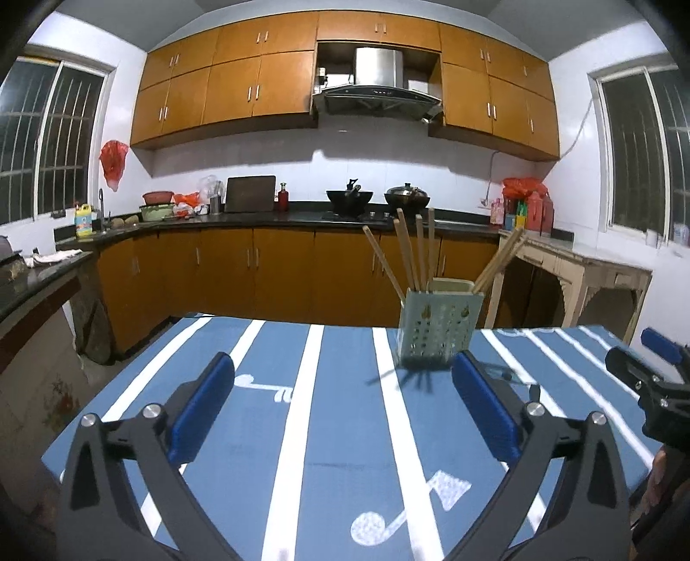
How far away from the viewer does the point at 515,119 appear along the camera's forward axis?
1.43 m

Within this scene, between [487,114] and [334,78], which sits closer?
[487,114]

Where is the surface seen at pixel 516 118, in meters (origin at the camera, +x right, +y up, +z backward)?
(1.332, 1.264, -1.429)

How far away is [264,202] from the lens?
1980 mm

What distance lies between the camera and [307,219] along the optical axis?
158.6 centimetres

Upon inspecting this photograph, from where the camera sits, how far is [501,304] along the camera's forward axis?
1662mm

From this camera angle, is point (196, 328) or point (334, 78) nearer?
point (196, 328)

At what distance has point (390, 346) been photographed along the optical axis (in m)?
0.51

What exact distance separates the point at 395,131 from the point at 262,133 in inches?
42.70

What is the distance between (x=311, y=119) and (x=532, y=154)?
184.5 cm

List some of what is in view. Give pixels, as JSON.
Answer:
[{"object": "dark counter", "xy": [26, 293]}]

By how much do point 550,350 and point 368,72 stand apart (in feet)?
6.35

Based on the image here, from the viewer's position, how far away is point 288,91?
1441mm

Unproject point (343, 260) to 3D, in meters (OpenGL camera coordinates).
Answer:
(-0.006, 0.125, -1.582)

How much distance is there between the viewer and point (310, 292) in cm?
164.9

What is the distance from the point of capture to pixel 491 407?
76 mm

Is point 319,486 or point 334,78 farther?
point 334,78

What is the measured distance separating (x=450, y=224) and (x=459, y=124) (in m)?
0.74
